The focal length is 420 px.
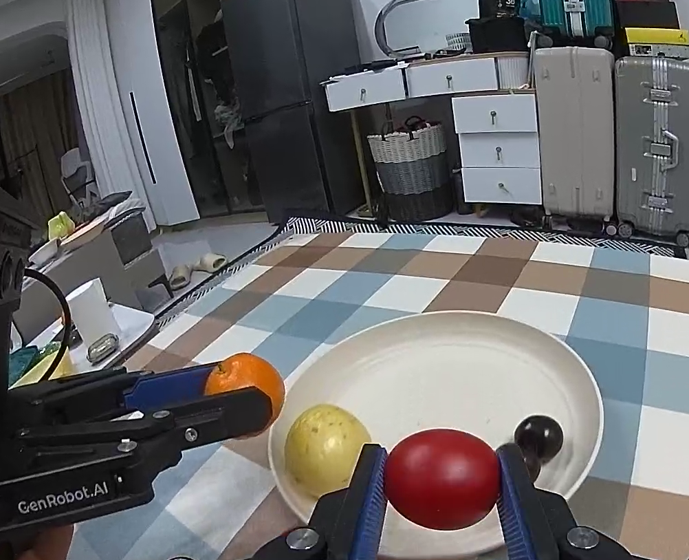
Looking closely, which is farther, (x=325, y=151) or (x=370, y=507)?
(x=325, y=151)

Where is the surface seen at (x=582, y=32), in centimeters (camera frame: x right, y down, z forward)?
(95.9, -118.4, 145.0)

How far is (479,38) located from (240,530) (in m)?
2.100

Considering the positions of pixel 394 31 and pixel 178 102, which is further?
pixel 178 102

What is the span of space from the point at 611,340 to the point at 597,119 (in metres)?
1.707

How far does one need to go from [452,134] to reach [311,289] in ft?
6.398

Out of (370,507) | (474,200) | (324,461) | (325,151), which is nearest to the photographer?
(370,507)

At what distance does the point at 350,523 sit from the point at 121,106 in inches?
177.56

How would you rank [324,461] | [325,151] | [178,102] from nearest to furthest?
[324,461] < [325,151] < [178,102]

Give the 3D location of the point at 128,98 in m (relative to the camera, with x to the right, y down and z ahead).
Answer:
(-2.172, -1.814, 3.463)

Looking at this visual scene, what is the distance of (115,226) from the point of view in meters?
1.834

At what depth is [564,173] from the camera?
1722 mm

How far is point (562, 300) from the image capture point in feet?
1.188

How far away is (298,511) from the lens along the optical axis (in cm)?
19.6

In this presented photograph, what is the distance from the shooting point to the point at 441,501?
0.318ft

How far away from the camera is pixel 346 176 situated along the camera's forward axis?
8.829 ft

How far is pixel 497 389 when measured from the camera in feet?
0.895

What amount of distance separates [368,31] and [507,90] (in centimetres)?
133.2

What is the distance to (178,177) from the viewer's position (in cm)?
357.0

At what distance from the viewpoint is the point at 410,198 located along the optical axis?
223.3cm

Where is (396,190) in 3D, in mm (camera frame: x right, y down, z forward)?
(267, -488, 2266)

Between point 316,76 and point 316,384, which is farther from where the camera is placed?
point 316,76

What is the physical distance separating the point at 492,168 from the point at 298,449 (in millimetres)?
1933
